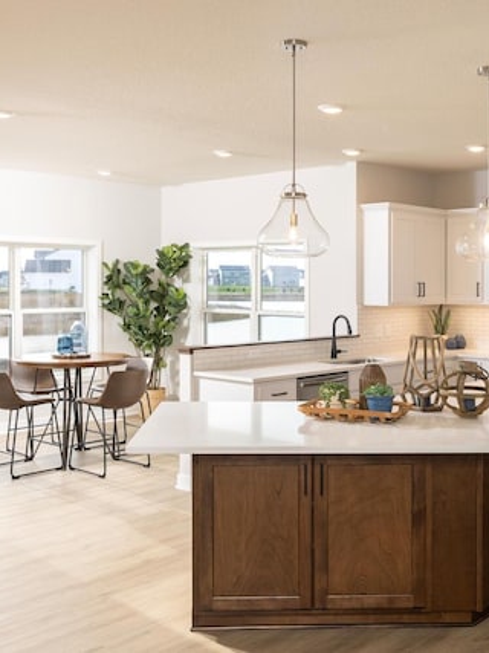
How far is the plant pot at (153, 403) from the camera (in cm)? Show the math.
Endpoints: (165, 388), (141, 414)
True size ≈ 37.4 cm
Apparent size = √((165 - 141)² + (414 - 388)²) = 35 px
Focal length ≈ 810 px
Depth = focal length × true size / apparent size = 810 × 37.4 / 35 = 865.5 cm
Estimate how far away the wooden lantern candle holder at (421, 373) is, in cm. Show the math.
Endpoints: (429, 335), (421, 411)
True size ≈ 39.1 cm
Apparent size = √((429 - 421)² + (411 - 335)²) = 76 px
Depth = focal length × true size / apparent size = 810 × 39.1 / 76 = 416.7 cm
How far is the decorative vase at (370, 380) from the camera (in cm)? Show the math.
Endpoints: (385, 373), (359, 403)
True size ≈ 20.4 cm
Apparent size = √((385 - 359)² + (403 - 373)²) = 40 px
Depth = focal length × true size / apparent size = 810 × 20.4 / 40 = 413.1 cm
